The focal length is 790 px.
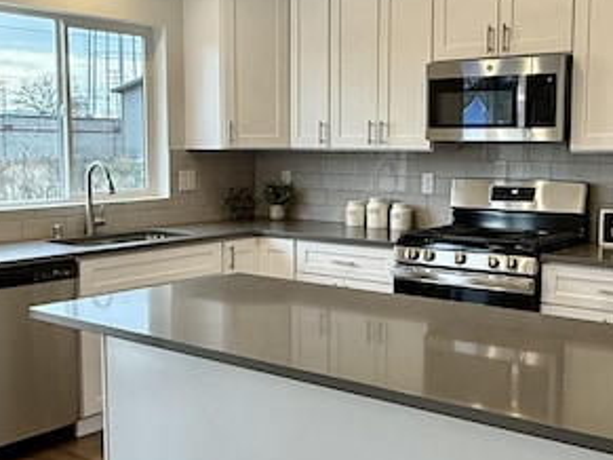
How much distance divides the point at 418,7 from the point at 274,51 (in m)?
0.94

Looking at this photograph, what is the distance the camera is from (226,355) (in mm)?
1866

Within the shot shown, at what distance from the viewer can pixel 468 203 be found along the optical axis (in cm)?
421

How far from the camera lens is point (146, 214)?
4701 mm

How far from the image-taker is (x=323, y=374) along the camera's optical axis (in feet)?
5.53

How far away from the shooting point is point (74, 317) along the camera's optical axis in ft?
7.48

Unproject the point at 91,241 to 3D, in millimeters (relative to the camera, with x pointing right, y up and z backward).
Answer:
(-1090, -58, -4126)

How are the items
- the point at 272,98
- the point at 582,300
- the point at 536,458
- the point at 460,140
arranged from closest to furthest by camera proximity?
the point at 536,458, the point at 582,300, the point at 460,140, the point at 272,98

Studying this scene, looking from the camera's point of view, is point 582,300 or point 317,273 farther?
point 317,273

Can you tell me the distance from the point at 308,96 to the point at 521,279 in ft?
5.81

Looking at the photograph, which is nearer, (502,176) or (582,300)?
(582,300)

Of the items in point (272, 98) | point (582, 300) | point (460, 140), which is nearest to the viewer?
point (582, 300)

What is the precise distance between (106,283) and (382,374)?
241 cm

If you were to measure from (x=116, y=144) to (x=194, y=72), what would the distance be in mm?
620

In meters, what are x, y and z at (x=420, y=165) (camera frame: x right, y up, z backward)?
(0.65, 0.37, -4.49)

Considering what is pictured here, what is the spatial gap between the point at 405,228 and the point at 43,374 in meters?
2.02

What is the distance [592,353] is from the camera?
181 cm

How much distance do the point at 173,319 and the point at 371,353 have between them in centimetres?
64

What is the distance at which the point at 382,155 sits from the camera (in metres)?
4.64

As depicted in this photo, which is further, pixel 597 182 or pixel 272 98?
pixel 272 98

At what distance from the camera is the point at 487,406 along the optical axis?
146 centimetres

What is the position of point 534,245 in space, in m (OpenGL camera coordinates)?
(1.00, -0.07, -3.43)

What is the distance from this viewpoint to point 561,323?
2127 millimetres
